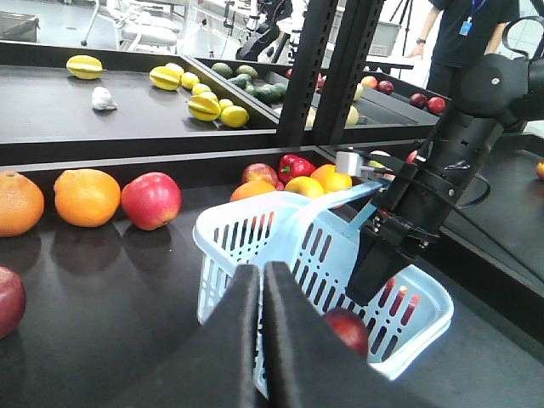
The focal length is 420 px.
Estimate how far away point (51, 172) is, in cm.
68.7
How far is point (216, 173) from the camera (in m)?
0.892
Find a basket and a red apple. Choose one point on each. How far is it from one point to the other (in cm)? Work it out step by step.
Basket: at (284, 225), depth ≈ 38.8 cm
Red apple: at (151, 197), depth ≈ 66.8 cm
Gap across the image ≈ 19.5 cm
Depth gap = 66.8 - 38.8 = 28.0 cm
Straight-line distance = √(gap across the image² + depth gap²) = √(19.5² + 28.0²) = 34.1 cm
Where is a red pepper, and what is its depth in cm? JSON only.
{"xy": [293, 166], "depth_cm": 94.2}
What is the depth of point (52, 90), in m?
1.184
